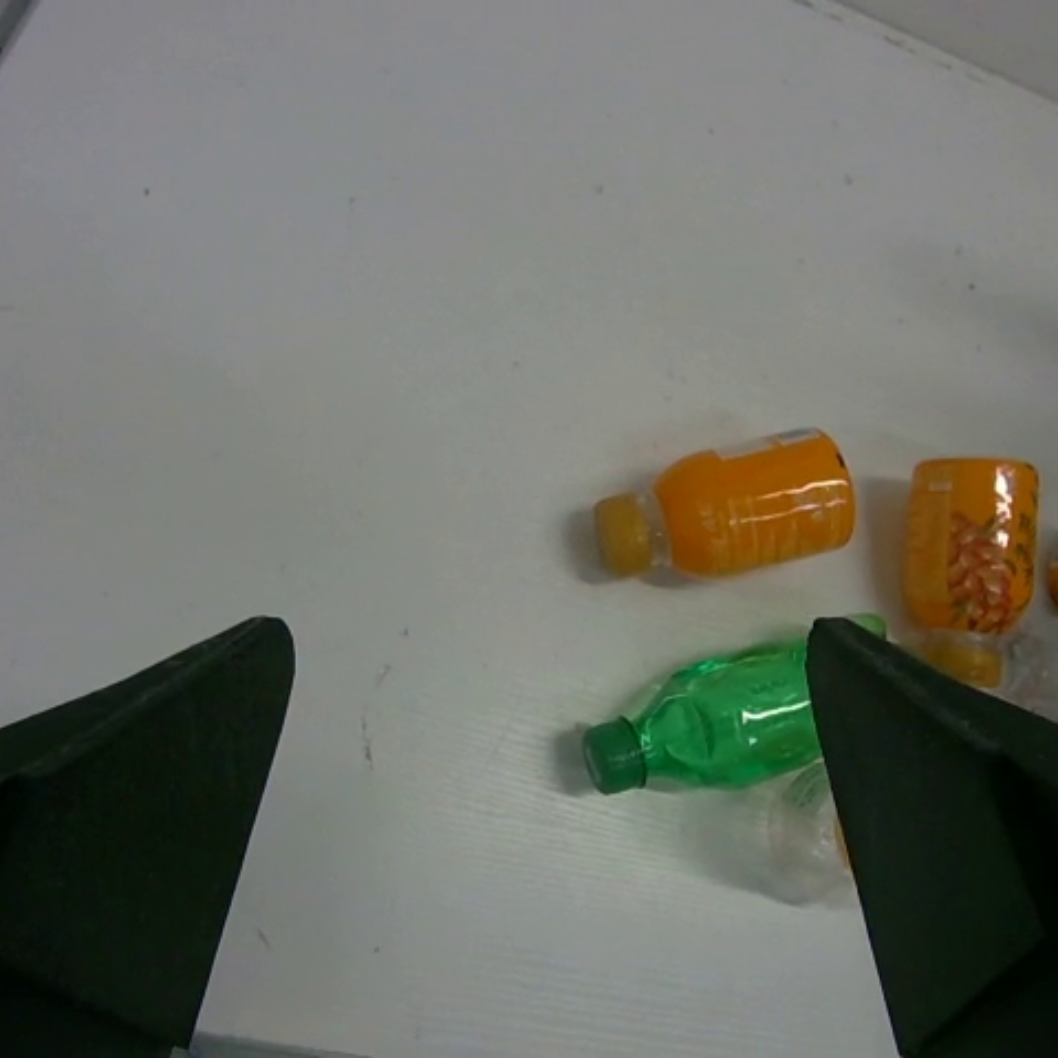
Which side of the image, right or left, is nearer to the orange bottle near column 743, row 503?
Right.
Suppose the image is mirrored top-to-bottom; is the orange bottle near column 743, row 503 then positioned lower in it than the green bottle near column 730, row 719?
Yes.
